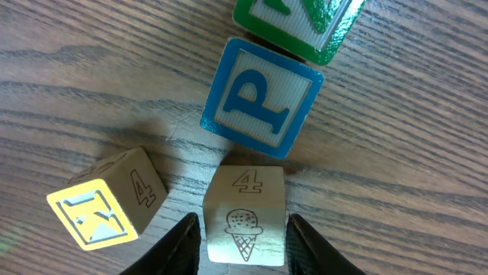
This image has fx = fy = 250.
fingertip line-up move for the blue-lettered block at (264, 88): 0.3 inches right and 2.1 inches up
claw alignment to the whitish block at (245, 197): 0.1 inches right and 0.5 inches up
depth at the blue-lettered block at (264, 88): 2.9 inches
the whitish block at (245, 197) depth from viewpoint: 3.6 inches
